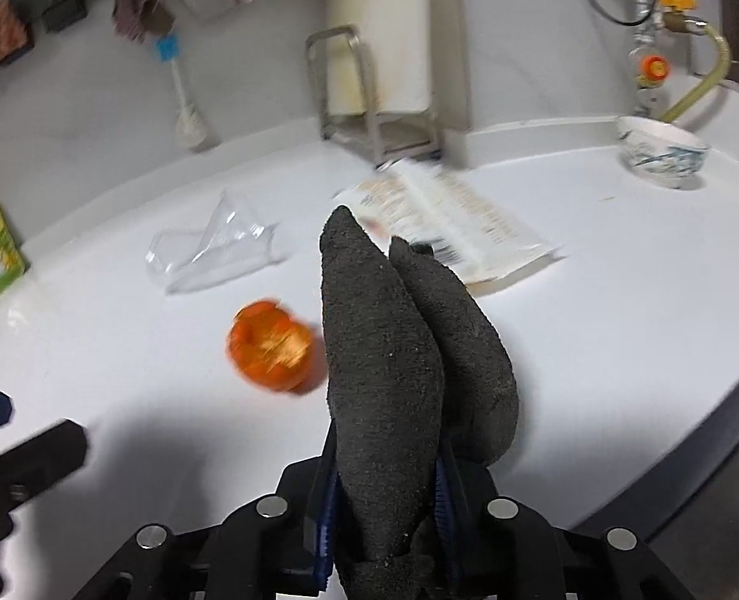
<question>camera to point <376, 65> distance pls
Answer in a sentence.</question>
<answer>The depth is 34.2 centimetres.</answer>
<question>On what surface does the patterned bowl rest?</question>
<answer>On the white countertop.</answer>
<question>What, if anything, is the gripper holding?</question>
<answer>The gripper is holding a dark grey cloth.</answer>
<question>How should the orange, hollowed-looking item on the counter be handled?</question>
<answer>Grasp it gently to avoid crushing it.</answer>
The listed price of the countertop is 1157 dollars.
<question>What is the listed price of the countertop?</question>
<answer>1157 dollars.</answer>
